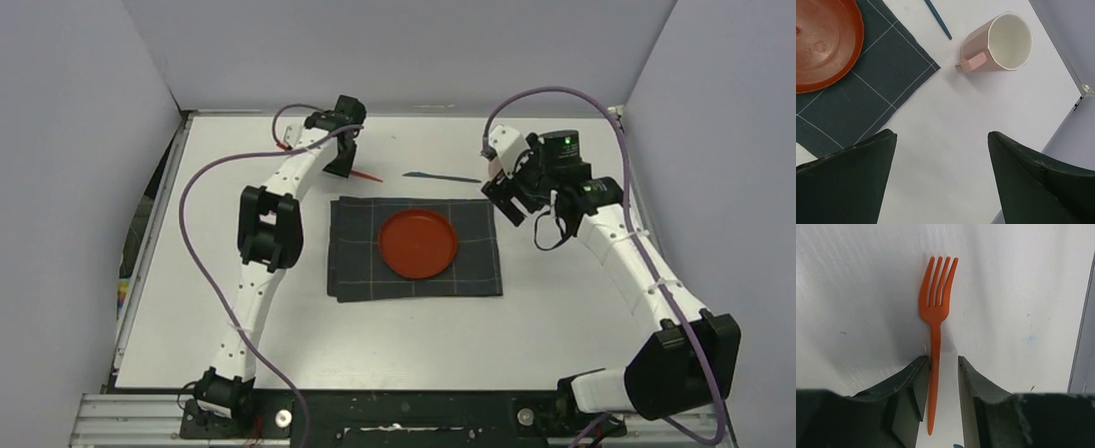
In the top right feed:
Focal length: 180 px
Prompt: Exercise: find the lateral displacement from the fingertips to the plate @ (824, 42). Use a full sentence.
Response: Laterally, the plate @ (824, 42) lies away from the gripper tips by 0.172 m left.

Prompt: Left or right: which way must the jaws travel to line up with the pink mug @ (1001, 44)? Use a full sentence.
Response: For alignment with the pink mug @ (1001, 44), the direction of travel is right.

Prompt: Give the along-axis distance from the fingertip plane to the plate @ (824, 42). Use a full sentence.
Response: Ignoring sideways offset, the plate @ (824, 42) is ahead of the fingertips along the approach axis by 0.163 m.

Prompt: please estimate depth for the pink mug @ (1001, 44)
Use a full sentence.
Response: From the lens, the pink mug @ (1001, 44) is about 0.323 m away.

